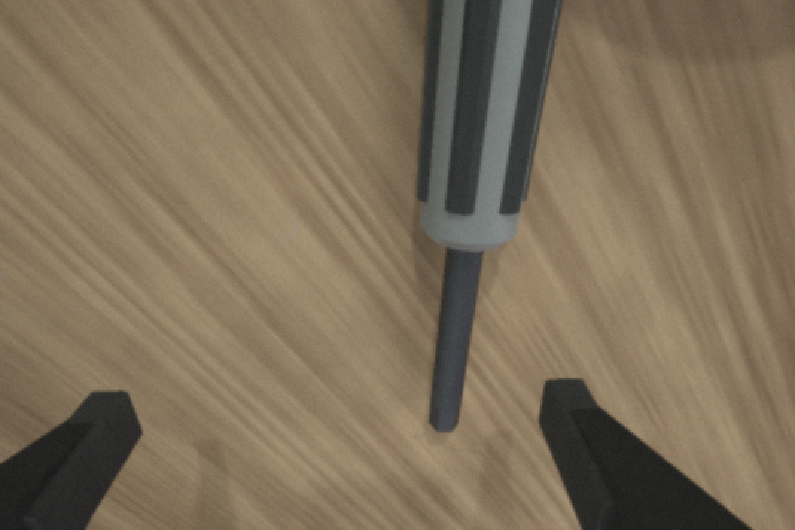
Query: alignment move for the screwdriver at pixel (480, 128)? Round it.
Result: right by 3 cm, up by 6 cm
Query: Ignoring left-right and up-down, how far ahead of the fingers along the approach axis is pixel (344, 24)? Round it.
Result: ~4 cm
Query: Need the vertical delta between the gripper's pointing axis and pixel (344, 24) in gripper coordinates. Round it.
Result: up by 8 cm
